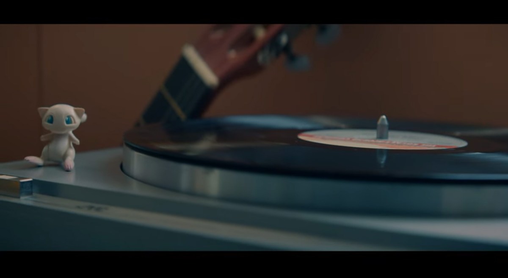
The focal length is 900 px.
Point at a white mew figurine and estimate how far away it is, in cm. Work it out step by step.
Location: (59, 135)
Opposite edges: (53, 162), (66, 104)
Apparent size = sqrt((66 - 53)**2 + (162 - 104)**2) = 59 px
True size ~ 3.6 cm
Distance from the camera = focal length * true size / apparent size = 900 * 3.6 / 59 = 54.9 cm
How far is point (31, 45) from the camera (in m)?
0.889
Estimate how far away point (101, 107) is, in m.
0.935
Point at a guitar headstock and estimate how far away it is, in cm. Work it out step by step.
Location: (251, 47)
Opposite edges: (184, 48), (337, 32)
Apparent size = sqrt((337 - 184)**2 + (48 - 32)**2) = 154 px
True size ~ 12.8 cm
Distance from the camera = focal length * true size / apparent size = 900 * 12.8 / 154 = 74.8 cm
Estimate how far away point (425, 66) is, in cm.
93.6
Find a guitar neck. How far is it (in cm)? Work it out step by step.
Location: (182, 92)
Opposite edges: (138, 125), (205, 63)
Apparent size = sqrt((205 - 138)**2 + (125 - 63)**2) = 91 px
True size ~ 7.6 cm
Distance from the camera = focal length * true size / apparent size = 900 * 7.6 / 91 = 75.2 cm
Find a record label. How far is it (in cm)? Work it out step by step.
Location: (387, 144)
Opposite edges: (299, 135), (467, 143)
Apparent size = sqrt((467 - 299)**2 + (143 - 135)**2) = 168 px
True size ~ 11.6 cm
Distance from the camera = focal length * true size / apparent size = 900 * 11.6 / 168 = 62.1 cm
